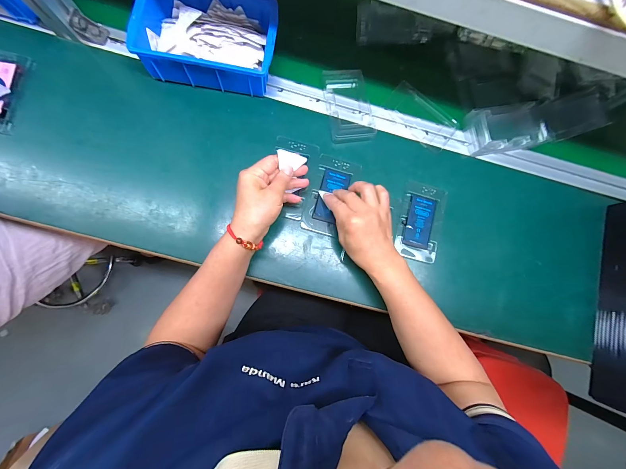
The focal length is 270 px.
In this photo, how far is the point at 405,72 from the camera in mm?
535

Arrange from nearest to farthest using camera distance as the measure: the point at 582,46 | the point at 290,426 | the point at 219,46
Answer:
the point at 290,426
the point at 582,46
the point at 219,46

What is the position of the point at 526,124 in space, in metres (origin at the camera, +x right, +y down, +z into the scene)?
(0.369, -0.190, 0.474)

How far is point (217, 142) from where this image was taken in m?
0.454

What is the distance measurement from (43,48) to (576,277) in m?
0.974

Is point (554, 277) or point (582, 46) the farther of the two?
point (554, 277)

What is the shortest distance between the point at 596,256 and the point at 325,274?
482 mm

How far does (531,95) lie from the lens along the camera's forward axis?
50.6 cm

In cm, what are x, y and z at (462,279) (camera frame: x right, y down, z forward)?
(25.2, 7.6, 46.0)

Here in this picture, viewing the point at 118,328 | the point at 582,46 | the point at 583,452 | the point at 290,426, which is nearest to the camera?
the point at 290,426

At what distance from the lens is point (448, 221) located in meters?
0.464

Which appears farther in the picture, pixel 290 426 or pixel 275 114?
pixel 275 114

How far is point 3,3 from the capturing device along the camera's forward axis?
0.409 metres

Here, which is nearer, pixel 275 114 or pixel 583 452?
pixel 275 114

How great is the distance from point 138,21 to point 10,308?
25.14 inches

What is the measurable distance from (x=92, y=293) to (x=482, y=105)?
1282 millimetres

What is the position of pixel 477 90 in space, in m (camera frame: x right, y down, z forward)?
(0.302, -0.265, 0.502)

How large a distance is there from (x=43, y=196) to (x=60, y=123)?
0.123 metres

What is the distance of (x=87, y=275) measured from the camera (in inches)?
38.91

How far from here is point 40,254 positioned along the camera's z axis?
57.6cm

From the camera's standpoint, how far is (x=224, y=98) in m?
0.461

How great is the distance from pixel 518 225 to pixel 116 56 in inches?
29.63

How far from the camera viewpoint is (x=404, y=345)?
1.312 feet
